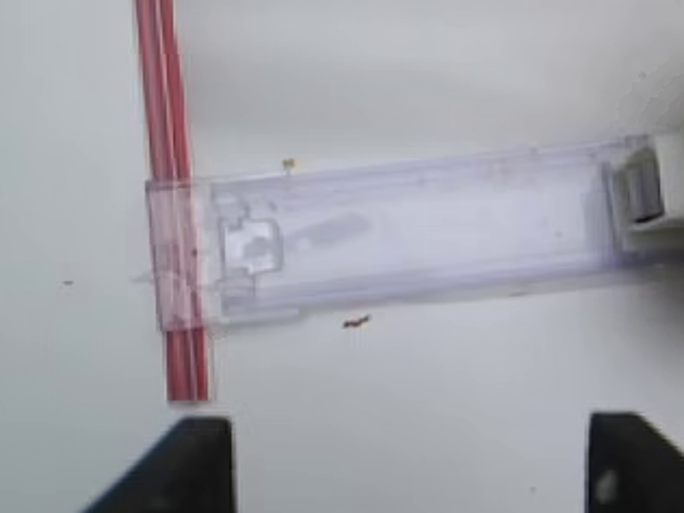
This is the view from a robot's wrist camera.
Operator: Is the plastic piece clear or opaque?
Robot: Clear, see-through
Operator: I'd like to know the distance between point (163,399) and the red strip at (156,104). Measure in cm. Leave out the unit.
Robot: 7.8
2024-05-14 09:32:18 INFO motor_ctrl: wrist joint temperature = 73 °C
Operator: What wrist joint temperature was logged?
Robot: The logged wrist joint temperature was 73 °C.
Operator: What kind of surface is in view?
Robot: A plain, whitish surface
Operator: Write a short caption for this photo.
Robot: A clear plastic piece lies across a red strip on a pale surface, seen from above.
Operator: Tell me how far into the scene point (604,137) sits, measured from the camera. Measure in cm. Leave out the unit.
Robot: 28.2
